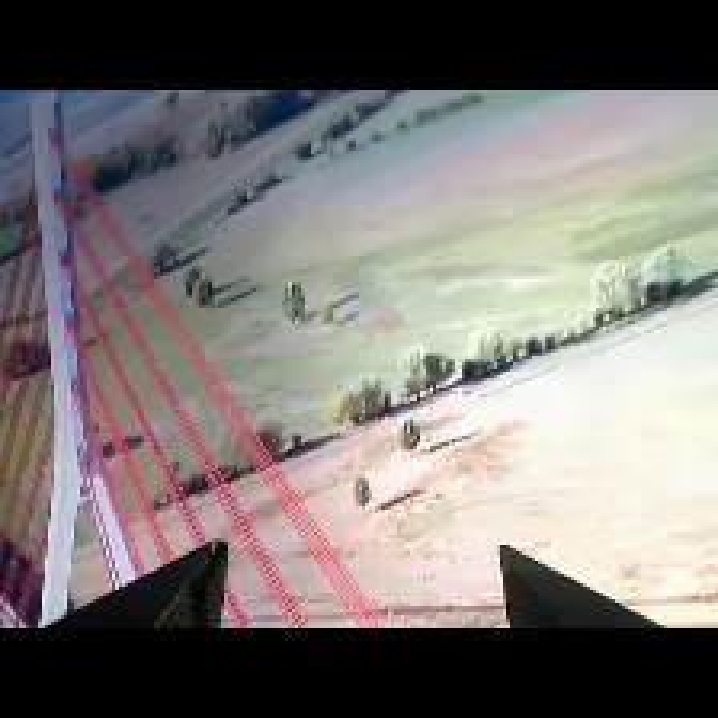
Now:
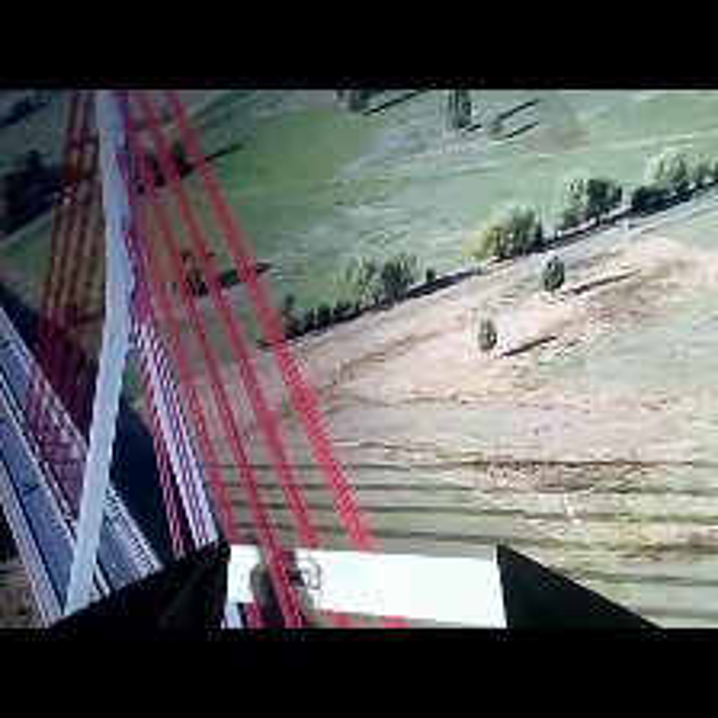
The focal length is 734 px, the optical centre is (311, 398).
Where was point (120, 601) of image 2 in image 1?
on the gripper
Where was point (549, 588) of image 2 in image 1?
on the gripper
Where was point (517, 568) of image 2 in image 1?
on the gripper
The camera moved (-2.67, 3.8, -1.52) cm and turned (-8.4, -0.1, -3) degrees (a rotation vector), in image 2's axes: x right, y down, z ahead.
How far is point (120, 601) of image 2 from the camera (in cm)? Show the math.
Match in image 1: it moves with the camera, so can't triangulate
Depth by eye ≈ 15.0 cm
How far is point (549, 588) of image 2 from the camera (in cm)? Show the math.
Match in image 1: it moves with the camera, so can't triangulate
Depth by eye ≈ 16.3 cm
